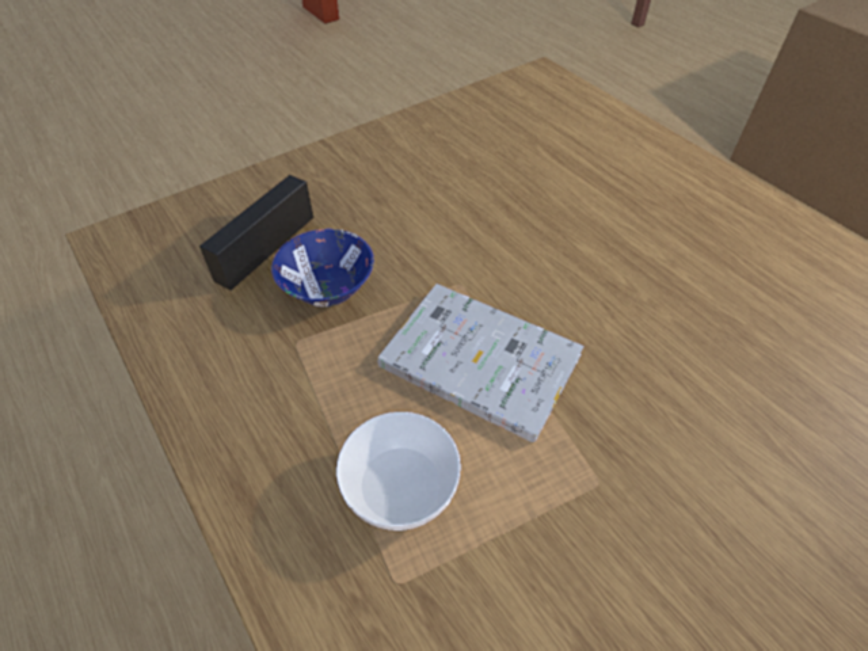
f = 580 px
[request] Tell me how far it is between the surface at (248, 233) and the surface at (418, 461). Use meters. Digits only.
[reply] 0.356
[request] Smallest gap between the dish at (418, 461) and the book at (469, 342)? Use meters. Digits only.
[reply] 0.055
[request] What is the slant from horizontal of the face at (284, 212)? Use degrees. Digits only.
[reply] 90
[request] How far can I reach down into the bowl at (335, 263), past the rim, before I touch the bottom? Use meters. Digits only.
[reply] 0.038
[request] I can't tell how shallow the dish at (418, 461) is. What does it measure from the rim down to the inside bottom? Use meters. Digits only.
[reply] 0.039
